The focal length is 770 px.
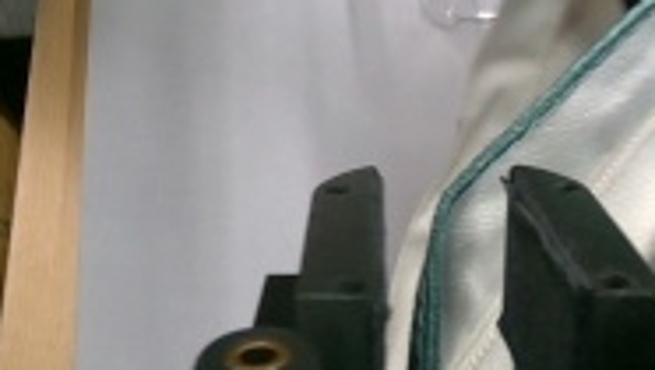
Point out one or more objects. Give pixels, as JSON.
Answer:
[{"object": "bag", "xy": [445, 336]}]

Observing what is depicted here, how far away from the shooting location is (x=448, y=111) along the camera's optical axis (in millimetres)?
371

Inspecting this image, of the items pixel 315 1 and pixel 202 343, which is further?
pixel 315 1

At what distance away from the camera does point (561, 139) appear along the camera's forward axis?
0.125 metres

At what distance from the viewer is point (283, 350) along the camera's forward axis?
7.1 cm

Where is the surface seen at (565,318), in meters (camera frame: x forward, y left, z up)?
(0.076, -0.024, -0.014)

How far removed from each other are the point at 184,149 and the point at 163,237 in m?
0.042

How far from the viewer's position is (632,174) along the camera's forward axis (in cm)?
13.3

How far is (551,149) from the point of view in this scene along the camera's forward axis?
0.125m

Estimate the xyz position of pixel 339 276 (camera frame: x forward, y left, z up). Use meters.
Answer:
(0.079, -0.001, -0.009)

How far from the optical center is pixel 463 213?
12.3cm

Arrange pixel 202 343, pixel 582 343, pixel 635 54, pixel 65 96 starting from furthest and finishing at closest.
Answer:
pixel 65 96 > pixel 202 343 > pixel 635 54 > pixel 582 343

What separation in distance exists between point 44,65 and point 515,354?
0.328m

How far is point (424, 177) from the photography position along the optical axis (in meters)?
0.354

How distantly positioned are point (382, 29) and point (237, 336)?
12.91 inches

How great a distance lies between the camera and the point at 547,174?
0.335 ft

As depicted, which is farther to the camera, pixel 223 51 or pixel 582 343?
pixel 223 51
